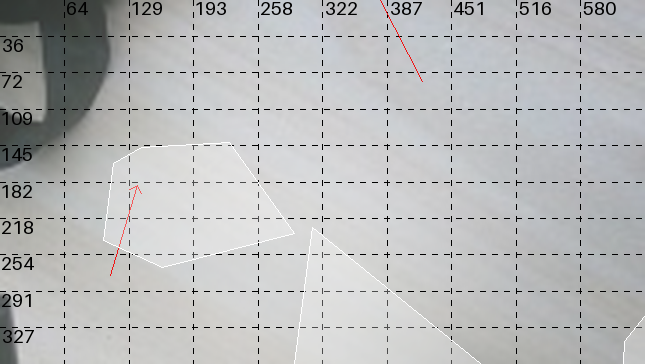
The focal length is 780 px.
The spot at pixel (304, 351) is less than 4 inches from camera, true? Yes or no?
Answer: No.
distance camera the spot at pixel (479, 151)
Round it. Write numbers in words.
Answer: Six inches.
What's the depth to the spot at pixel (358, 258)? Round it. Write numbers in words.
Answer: Six inches.
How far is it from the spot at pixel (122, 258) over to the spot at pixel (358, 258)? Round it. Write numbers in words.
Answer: Two inches.
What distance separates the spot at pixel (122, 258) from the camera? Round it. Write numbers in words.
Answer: Six inches.
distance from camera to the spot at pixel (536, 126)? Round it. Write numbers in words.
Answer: Six inches.
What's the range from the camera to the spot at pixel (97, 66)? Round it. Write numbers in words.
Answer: Six inches.
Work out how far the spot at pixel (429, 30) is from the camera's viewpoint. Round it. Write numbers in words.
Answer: Six inches.
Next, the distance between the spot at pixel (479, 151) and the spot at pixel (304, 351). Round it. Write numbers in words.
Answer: Two inches.
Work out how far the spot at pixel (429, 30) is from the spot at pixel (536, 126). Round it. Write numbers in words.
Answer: One inch.
